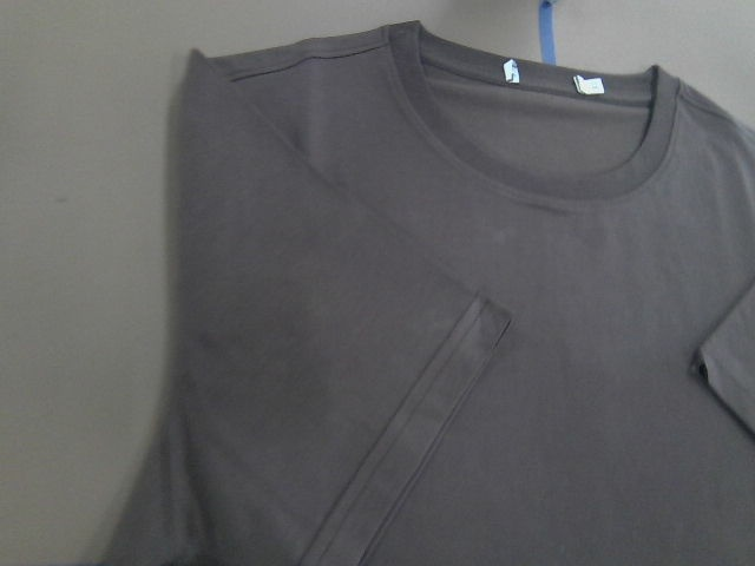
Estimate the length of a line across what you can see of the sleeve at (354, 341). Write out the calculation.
Actual size ~ 15.4 cm
Opposite edges: (177, 312), (487, 363)
Size in pixels = sqrt((487 - 177)**2 + (363 - 312)**2) = 314 px
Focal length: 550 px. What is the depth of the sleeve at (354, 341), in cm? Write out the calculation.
Depth = focal length * actual size / size in pixels = 550 * 15.4 / 314 = 27.0 cm
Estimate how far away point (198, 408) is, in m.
0.24
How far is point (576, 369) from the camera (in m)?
0.29
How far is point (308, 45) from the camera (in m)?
0.32
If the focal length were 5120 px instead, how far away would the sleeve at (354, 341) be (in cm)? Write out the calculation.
Depth = focal length * actual size / size in pixels = 5120 * 15.4 / 314 = 251.1 cm
